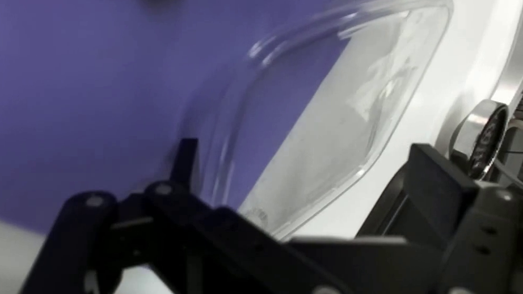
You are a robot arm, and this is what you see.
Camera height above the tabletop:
124 mm
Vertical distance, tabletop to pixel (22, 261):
0 mm
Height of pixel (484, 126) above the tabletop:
34 mm
